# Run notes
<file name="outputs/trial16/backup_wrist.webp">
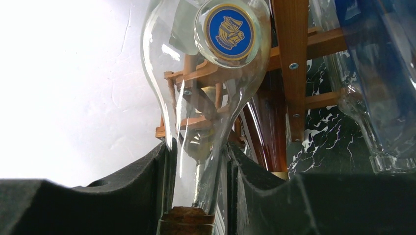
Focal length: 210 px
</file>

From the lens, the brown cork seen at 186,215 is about 111mm away.
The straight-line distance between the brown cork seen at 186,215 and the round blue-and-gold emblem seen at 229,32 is 100mm.
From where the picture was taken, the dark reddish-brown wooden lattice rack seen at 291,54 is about 163mm away.
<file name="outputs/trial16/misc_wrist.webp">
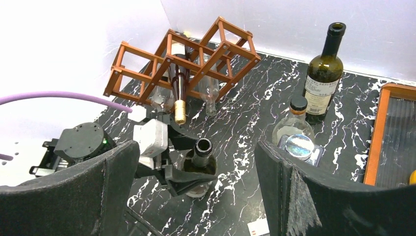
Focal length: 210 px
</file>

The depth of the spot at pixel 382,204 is 47mm.
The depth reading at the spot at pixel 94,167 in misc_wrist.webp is 91mm.
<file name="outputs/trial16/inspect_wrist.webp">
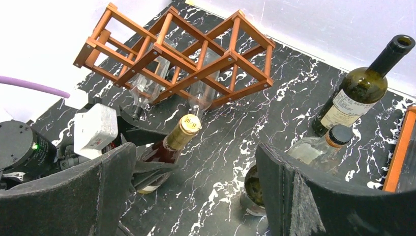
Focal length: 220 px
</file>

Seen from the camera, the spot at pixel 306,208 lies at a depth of 76mm.
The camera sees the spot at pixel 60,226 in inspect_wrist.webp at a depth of 70mm.
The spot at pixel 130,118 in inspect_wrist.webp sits 344mm from the camera.
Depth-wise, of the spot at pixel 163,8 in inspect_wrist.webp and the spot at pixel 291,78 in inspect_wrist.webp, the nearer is the spot at pixel 291,78 in inspect_wrist.webp.
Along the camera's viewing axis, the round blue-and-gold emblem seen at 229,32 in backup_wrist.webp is 114mm out.
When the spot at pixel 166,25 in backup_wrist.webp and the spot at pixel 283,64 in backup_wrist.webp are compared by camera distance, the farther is the spot at pixel 283,64 in backup_wrist.webp.
